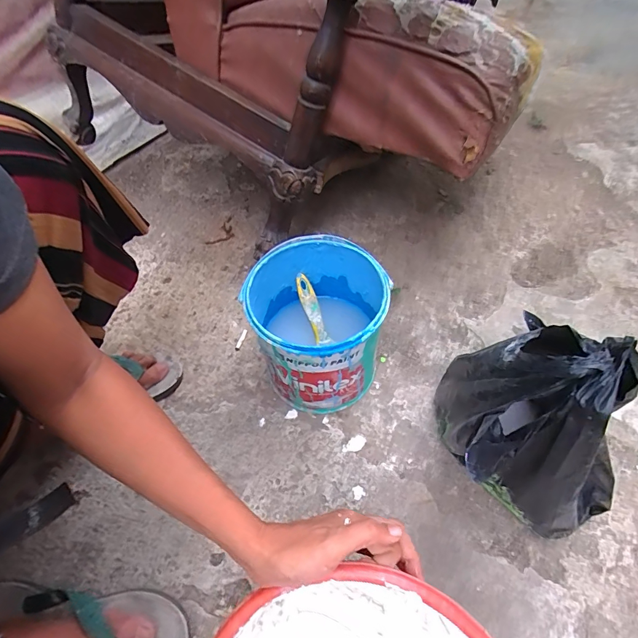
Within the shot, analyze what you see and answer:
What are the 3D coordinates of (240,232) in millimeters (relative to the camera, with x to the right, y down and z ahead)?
(-175, -192, 843)

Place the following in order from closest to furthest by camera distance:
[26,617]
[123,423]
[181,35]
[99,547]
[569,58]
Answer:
[123,423] < [26,617] < [99,547] < [181,35] < [569,58]

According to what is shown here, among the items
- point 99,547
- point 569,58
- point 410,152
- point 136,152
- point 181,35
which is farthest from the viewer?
point 569,58

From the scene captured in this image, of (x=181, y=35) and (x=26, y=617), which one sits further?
(x=181, y=35)

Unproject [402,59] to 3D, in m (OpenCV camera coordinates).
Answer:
(0.116, -0.358, 0.525)

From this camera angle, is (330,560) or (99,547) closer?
(330,560)

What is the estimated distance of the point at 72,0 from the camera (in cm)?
66.1

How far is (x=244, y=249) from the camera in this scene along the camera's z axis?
0.81 m

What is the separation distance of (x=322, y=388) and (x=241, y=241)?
0.44 metres

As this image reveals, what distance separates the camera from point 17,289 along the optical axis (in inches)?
9.78

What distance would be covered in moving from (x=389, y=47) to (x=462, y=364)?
439mm

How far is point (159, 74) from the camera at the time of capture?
657mm

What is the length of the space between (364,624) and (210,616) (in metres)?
0.18

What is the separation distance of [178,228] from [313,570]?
775 mm

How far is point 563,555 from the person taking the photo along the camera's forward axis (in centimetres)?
45.8

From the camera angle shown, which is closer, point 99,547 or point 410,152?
point 99,547

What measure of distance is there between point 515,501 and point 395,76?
22.66 inches

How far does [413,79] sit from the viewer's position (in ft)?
1.74

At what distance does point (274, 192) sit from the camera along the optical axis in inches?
25.51

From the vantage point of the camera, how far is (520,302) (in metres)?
0.70

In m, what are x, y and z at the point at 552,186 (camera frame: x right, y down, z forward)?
(0.574, -0.326, 0.935)

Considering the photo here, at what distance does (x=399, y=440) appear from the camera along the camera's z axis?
0.56 m

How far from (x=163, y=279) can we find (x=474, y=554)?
69.8cm
